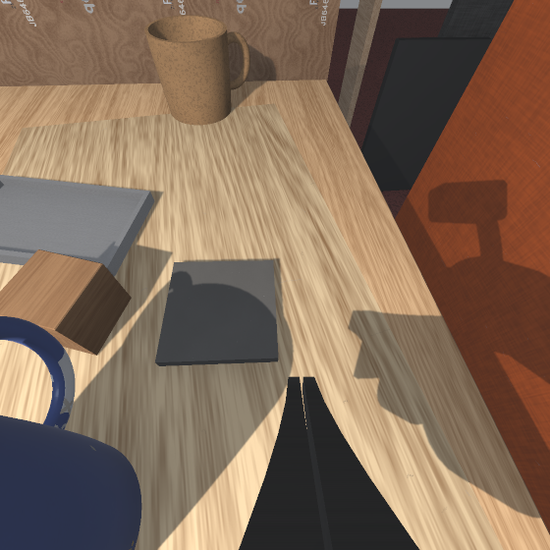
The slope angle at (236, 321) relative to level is 0 degrees.
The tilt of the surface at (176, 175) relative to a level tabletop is 0 degrees.
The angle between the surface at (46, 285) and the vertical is 90 degrees.
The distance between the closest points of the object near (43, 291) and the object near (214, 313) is 3.0 centimetres.
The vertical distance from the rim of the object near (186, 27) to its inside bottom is 7.7 centimetres.
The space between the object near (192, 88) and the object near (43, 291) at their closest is 24.2 centimetres.
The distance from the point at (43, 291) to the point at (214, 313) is 10.1 centimetres.
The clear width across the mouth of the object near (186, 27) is 8.1 centimetres.
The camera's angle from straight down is 33 degrees.
